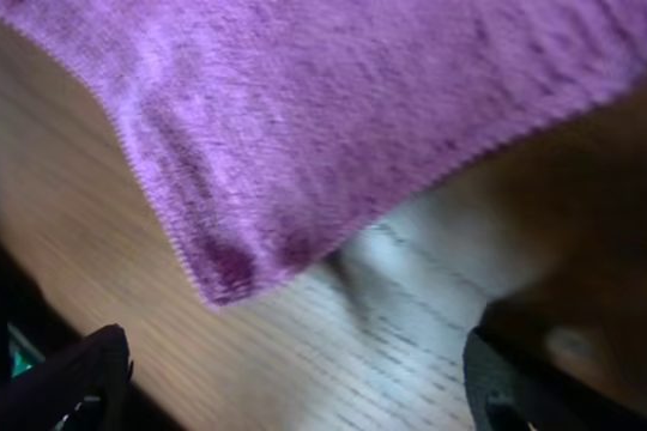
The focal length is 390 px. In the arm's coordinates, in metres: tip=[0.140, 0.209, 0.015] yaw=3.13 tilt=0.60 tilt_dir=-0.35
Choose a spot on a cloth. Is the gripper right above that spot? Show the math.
Cloth: pixel (298, 109)
Spot straight below the gripper: (340, 311)
Offset right in the picture ≈ -0.013 m
Offset up in the picture ≈ 0.059 m
Picture right, in the arm's axes = (cos(yaw), sin(yaw)) = (cos(3.13), sin(3.13)) = (-1.000, 0.012)
Picture up, in the arm's axes = (-sin(yaw), cos(yaw)) = (-0.012, -1.000)
Move = offset right × picture right + offset up × picture up = -0.013 × (-1.000, 0.012) + 0.059 × (-0.012, -1.000) = (0.012, -0.059) m
Target = tip + move = (0.140, 0.209) + (0.012, -0.059) = (0.152, 0.150) m
Length of the move = √(0.012² + (-0.059)²) = 0.060 m
Lined up (within 0.02 m)? 0.060 ≥ 0.02, so no
